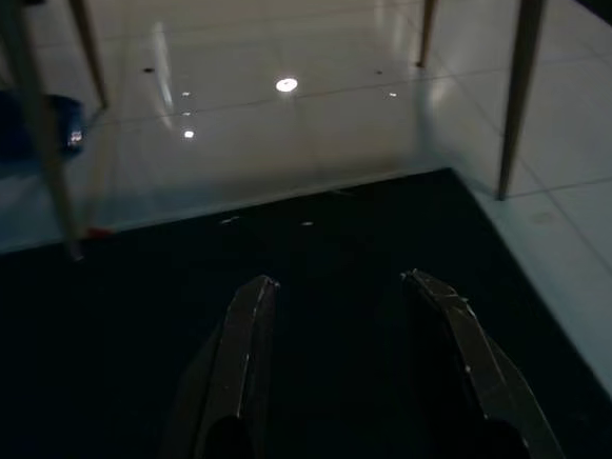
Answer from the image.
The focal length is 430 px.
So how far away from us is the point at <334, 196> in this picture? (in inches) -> 41.2 in or so.
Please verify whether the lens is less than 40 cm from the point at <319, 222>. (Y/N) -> N
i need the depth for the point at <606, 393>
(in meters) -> It's about 0.768 m away.
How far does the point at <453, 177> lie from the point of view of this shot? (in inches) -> Estimated at 42.9 in.
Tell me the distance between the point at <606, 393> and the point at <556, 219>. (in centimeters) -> Roughly 40.3 cm in a straight line.
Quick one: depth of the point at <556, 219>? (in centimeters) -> 101.0 cm from the camera.
